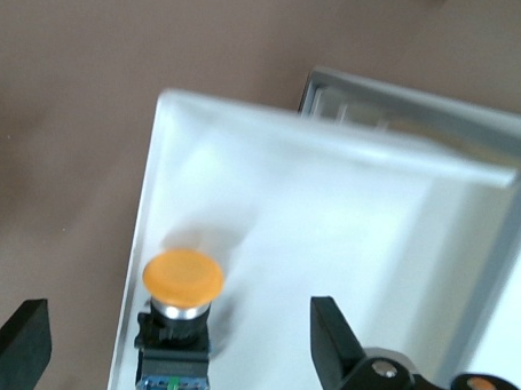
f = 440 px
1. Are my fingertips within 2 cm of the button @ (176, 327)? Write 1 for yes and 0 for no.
0
